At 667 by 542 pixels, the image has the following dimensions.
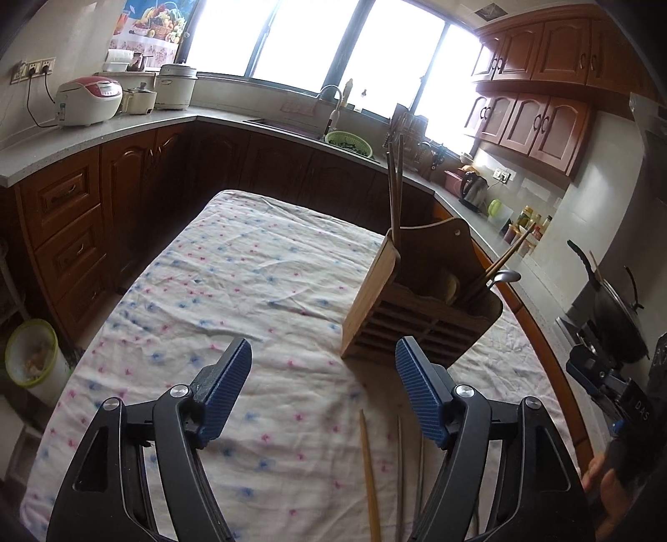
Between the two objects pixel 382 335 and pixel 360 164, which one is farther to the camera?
pixel 360 164

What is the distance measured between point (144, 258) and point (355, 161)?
1266 millimetres

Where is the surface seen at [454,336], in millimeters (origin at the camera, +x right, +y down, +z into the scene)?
(149, 70, 255)

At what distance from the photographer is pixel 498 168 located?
57.81 inches

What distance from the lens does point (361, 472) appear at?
0.18 meters

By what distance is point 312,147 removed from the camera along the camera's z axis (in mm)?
1232

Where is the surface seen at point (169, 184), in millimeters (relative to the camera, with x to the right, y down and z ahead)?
(-834, -492, 1177)

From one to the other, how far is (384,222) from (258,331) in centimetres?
130.2

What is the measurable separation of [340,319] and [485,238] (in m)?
0.85

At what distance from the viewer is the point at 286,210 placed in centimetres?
54.4

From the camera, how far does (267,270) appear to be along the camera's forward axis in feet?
1.21

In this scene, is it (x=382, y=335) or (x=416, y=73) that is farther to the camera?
(x=416, y=73)

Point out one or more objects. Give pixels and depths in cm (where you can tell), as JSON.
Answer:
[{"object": "bin", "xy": [31, 359]}, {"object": "wooden utensil holder", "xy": [417, 317], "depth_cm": 24.5}, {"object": "wok", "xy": [617, 321]}, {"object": "rice cooker", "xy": [90, 100]}, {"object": "table", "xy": [217, 292], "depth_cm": 30.1}]

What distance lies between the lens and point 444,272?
25.7cm

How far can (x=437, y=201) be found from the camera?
1269 millimetres

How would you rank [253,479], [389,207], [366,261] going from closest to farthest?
[253,479]
[366,261]
[389,207]

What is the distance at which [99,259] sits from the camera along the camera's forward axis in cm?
76.8

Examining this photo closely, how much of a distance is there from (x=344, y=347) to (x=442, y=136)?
2146mm
